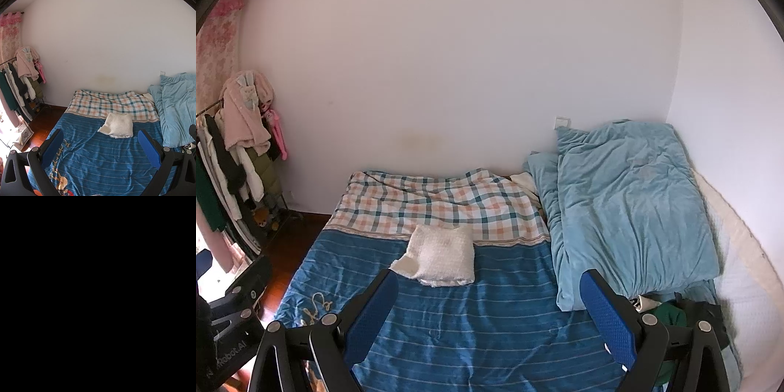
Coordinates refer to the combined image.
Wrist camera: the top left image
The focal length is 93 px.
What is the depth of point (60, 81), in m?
1.27
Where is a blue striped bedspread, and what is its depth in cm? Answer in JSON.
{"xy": [99, 159], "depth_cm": 57.4}
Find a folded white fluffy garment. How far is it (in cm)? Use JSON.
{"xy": [118, 127], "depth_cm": 72.8}
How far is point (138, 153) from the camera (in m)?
0.58
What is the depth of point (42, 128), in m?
1.30
